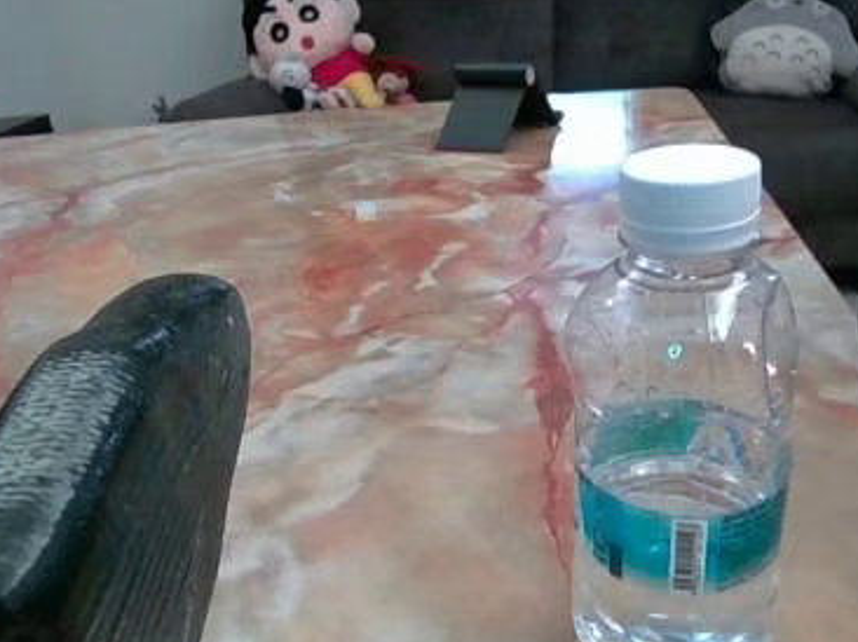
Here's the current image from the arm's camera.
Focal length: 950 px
Operator: Which is more likely to get stuck when fed through a small hole, the bottle at 683,343 or the white cap at 688,200?
Robot: The bottle
Operator: In which direction, left or right, would the white cap at 688,200 travel across the frame if it were taken away from the middle?
Robot: Right
Operator: Is the bottle at 683,343 lost if only the left half of the frame is kept?
Robot: Yes
Operator: Suppose the right side of the image were blacked out. Would the bottle at 683,343 be hidden?
Robot: Yes
